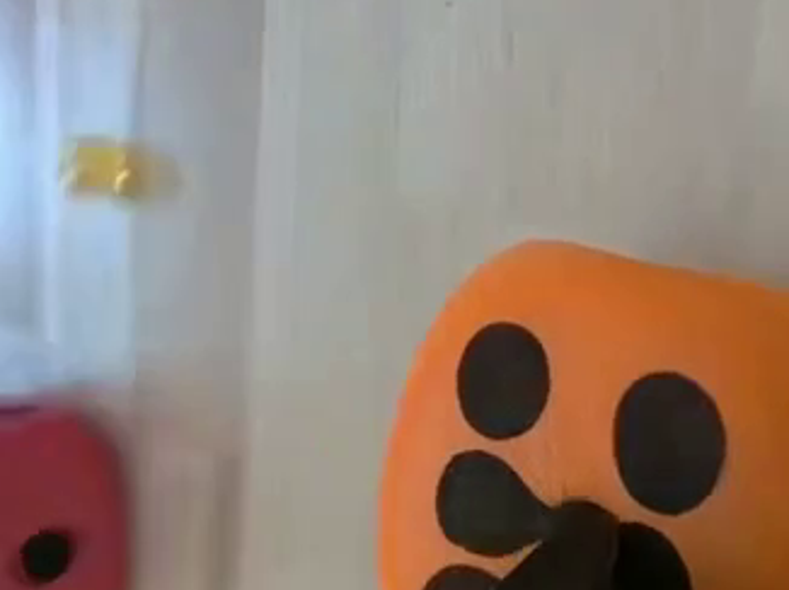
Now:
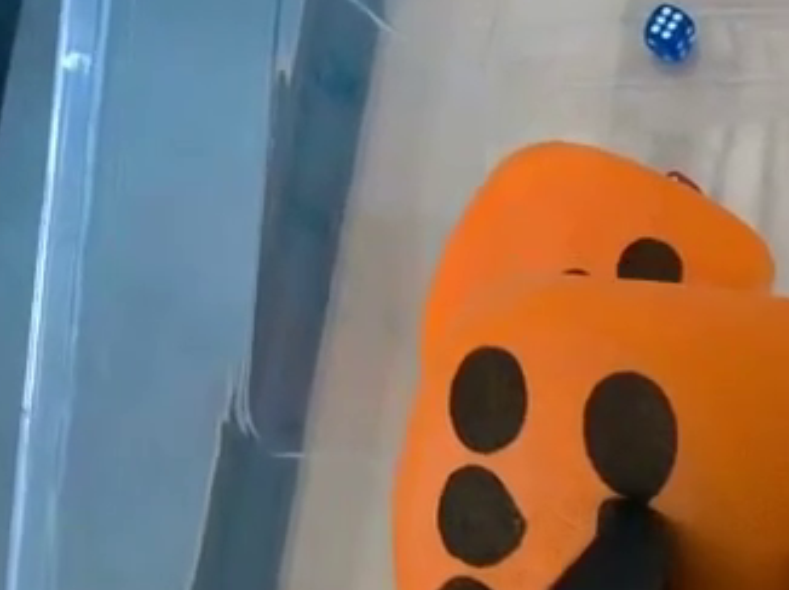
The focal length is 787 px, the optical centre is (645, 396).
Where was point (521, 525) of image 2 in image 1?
moved
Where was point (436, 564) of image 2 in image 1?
moved
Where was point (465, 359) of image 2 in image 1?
moved
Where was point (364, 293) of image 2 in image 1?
out of view
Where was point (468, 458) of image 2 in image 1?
moved
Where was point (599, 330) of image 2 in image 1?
moved
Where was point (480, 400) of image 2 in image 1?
moved
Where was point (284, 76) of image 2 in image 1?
out of view
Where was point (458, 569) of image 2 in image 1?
moved
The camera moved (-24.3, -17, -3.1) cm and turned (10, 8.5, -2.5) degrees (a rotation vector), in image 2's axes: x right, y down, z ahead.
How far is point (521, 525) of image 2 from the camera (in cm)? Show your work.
Match in image 1: it moved, so can't triangulate
Estimated depth ≈ 11.1 cm
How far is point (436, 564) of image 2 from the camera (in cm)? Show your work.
Match in image 1: it moved, so can't triangulate
Estimated depth ≈ 11.8 cm
